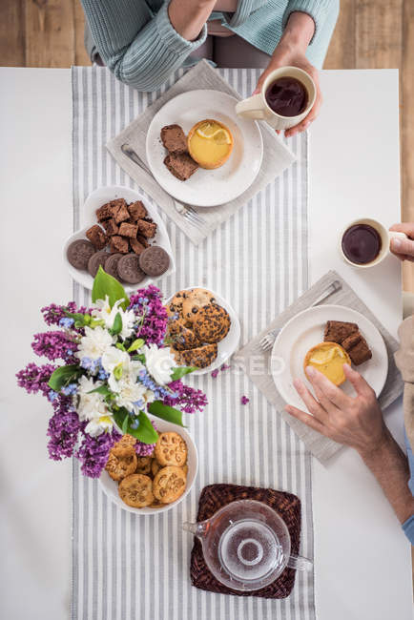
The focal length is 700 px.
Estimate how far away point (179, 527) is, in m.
1.24
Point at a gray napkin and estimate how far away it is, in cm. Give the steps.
Position in the image: (263, 357)
Edge pixels: (298, 435), (343, 280)
Size in pixels = √((343 - 298)² + (435 - 280)²) = 161 px
Physical size ≈ 29.1 cm
Depth = focal length × physical size / size in pixels = 700 × 29.1 / 161 = 126.5 cm
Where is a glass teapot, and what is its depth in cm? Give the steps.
Position in the image: (246, 545)
Edge pixels: (184, 523), (308, 568)
Size in pixels = √((308 - 184)² + (568 - 523)²) = 132 px
Physical size ≈ 21.9 cm
Depth = focal length × physical size / size in pixels = 700 × 21.9 / 132 = 116.1 cm
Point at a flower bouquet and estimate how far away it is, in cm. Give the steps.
Position in the image: (108, 374)
Edge pixels: (91, 477), (121, 286)
Size in pixels = √((121 - 91)² + (477 - 286)²) = 193 px
Physical size ≈ 25.8 cm
Depth = focal length × physical size / size in pixels = 700 × 25.8 / 193 = 93.6 cm
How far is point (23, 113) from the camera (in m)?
1.26
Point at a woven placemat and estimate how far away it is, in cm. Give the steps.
Position in the image: (246, 493)
Edge pixels: (226, 593), (262, 488)
Size in pixels = √((262 - 226)² + (593 - 488)²) = 111 px
Physical size ≈ 19.6 cm
Depth = focal length × physical size / size in pixels = 700 × 19.6 / 111 = 123.6 cm
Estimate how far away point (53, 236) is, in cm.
126.3
